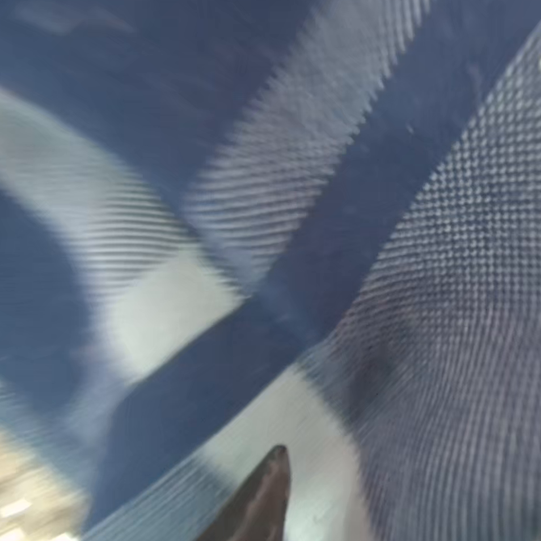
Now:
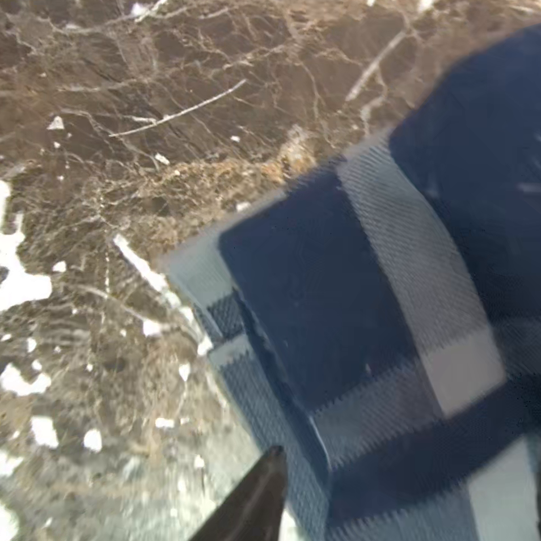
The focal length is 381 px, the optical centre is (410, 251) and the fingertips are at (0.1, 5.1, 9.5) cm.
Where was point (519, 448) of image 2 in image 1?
[291, 385]
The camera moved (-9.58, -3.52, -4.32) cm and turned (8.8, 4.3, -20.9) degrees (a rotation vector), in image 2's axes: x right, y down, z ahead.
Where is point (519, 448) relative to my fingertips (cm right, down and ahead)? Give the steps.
Same point in image 1: (291, 385)
Lens distortion: small
Corrected for the turn = (291, 385) rotated by (-8.8, -4.3, 20.9) degrees = (196, 396)
Parallax in x = 196 - 519 = -323 px
Pixels from centre = 196 - 410 = -214 px
Depth = (focal length * move right - pixels from centre * move ahead) / parallax = (381 * (-9.58) - (-214) * (-4.32)) / (-323) = (-3649.98 - 924.48) / (-323) = -4574.46 / (-323) = 14.2 cm
Right of the camera ≈ 4.0 cm
Down from the camera ≈ 6.8 cm
Offset = (right, down, depth) - fingertips = (4.0, 6.8, 14.2) - (0.1, 5.1, 9.5) = (3.9, 1.7, 4.7) cm
Would closing now pinch that exact spot? no
